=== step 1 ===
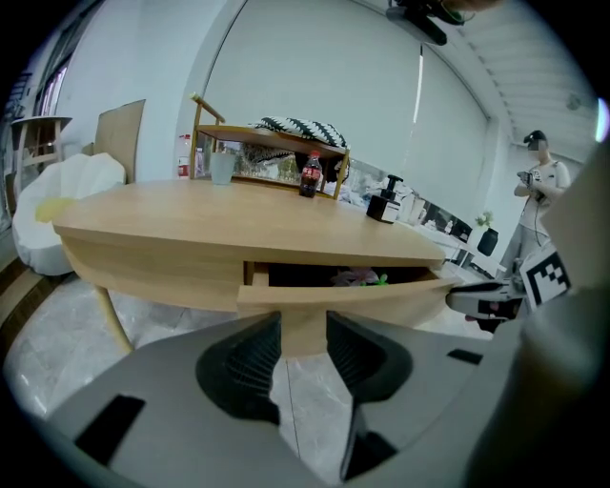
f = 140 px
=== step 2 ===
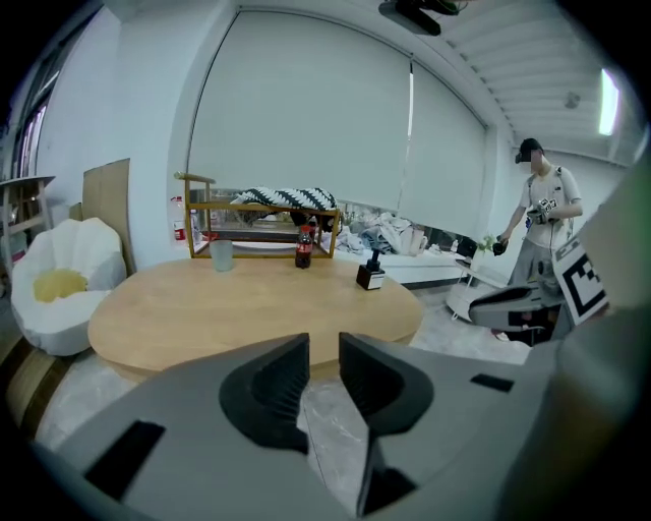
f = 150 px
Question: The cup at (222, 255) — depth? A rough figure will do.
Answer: Around 0.45 m.

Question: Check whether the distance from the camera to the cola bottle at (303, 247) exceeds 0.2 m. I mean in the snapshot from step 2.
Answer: yes

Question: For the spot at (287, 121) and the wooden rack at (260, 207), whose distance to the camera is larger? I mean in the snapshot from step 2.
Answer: The spot at (287, 121), by depth.

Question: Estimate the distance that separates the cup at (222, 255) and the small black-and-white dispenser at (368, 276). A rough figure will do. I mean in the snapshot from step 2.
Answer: About 0.48 m apart.

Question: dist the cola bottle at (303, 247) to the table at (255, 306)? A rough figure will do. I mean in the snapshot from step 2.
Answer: Somewhere around 0.28 m.

